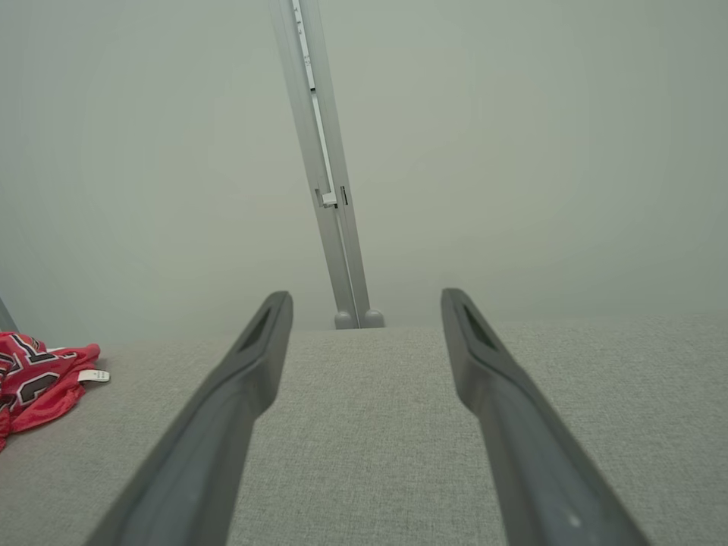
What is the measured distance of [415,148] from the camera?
2.116 feet

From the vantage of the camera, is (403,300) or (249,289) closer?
(403,300)

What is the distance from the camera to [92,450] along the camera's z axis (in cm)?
33.0

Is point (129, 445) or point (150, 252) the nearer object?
point (129, 445)

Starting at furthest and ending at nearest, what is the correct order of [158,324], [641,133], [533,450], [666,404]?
[158,324] → [641,133] → [666,404] → [533,450]

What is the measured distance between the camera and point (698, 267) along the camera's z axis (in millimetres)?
625

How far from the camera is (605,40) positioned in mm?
537

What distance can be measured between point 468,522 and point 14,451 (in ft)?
1.396

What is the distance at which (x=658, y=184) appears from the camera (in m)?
0.593

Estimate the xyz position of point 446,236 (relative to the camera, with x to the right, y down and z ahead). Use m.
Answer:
(0.152, -0.067, 0.692)

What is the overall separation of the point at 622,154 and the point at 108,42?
92.2 centimetres

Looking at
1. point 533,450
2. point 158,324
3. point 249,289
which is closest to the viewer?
point 533,450

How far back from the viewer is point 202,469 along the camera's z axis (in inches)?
2.40

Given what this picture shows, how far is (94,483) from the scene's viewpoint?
0.969ft

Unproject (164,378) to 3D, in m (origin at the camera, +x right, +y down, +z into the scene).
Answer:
(-0.233, 0.123, 0.431)

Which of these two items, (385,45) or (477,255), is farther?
(477,255)

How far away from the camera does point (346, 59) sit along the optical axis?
2.008 ft

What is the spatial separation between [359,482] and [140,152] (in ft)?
2.530

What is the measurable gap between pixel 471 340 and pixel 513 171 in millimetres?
609

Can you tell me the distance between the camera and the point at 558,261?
0.669 meters

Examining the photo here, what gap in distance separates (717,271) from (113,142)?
3.757ft

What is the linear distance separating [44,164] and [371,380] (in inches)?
35.93

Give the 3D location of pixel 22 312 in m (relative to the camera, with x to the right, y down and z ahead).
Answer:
(-0.955, 0.110, 0.999)
